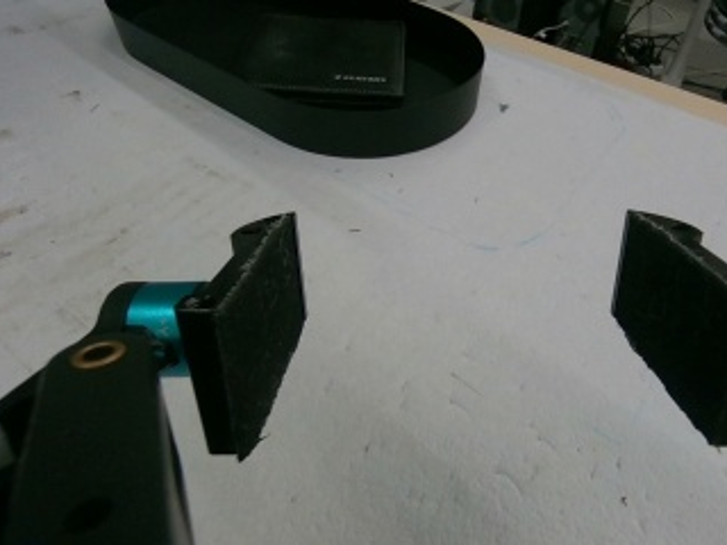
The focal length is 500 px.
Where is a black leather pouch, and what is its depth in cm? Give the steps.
Location: (328, 62)
Endpoints: (240, 55), (403, 65)
Apparent size = √((403 - 240)² + (65 - 55)²) = 163 px
Actual size ≈ 11.1 cm
Distance from the camera = focal length × actual size / apparent size = 500 × 11.1 / 163 = 34.0 cm
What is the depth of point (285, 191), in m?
0.257
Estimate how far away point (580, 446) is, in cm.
17.3
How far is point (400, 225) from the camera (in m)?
0.243
